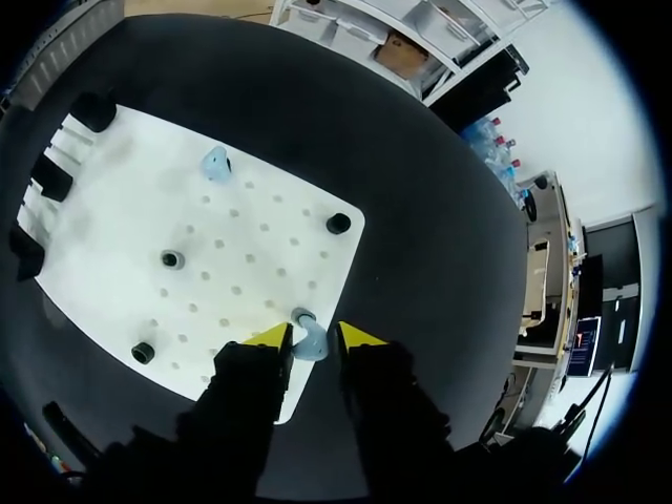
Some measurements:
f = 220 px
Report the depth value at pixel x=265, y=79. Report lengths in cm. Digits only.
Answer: 14.8
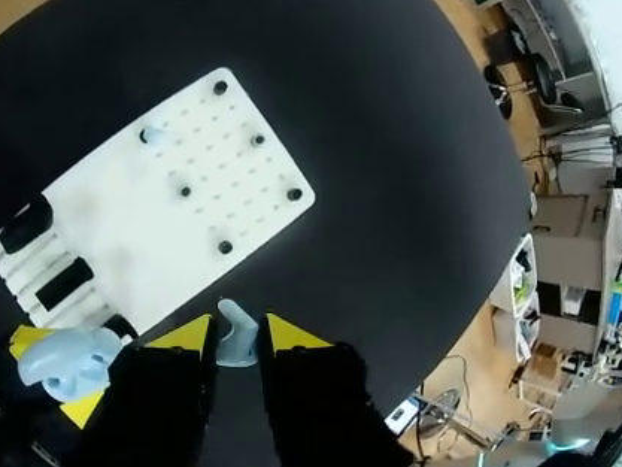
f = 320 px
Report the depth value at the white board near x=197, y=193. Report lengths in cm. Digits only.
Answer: 26.0
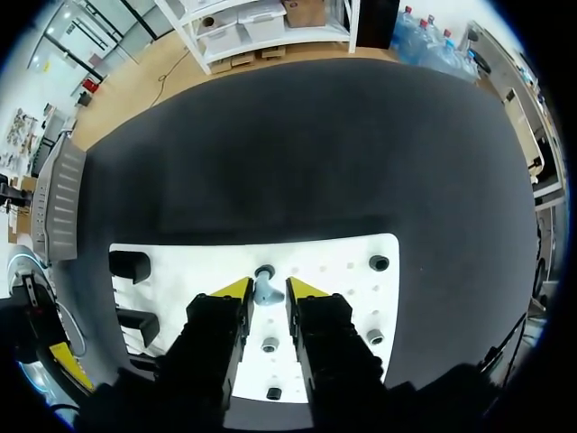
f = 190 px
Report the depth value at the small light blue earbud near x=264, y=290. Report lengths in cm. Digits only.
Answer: 9.4
